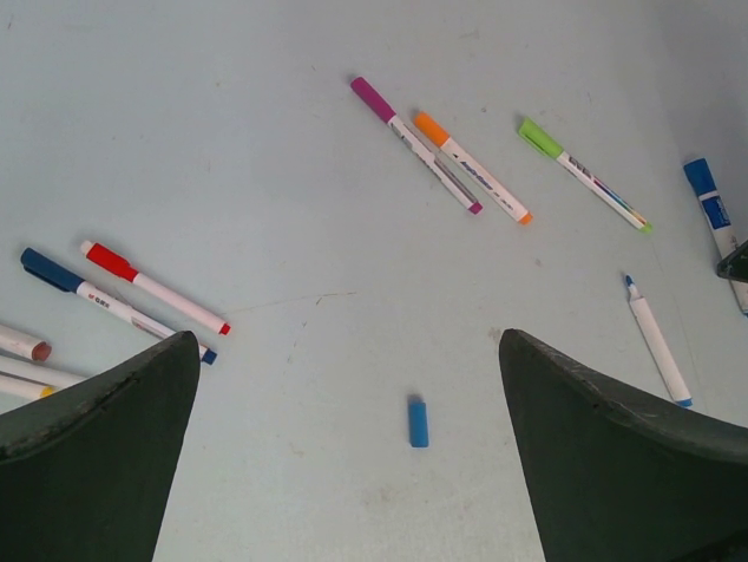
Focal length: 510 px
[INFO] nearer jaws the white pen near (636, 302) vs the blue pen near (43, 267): blue pen
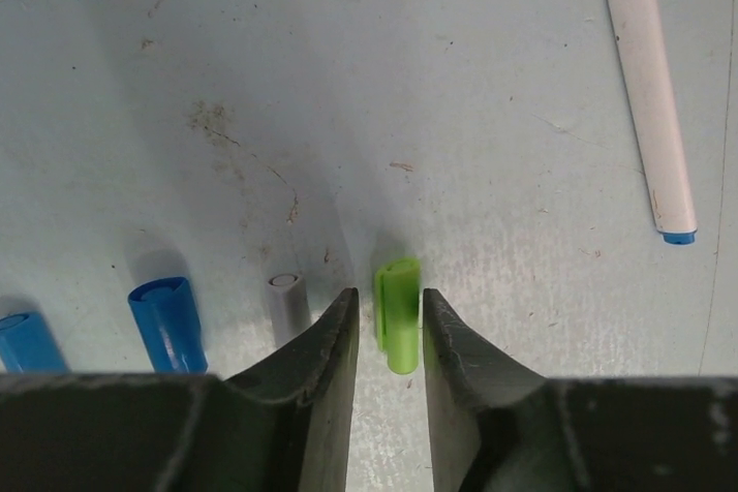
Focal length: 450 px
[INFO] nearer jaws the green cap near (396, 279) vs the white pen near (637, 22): green cap
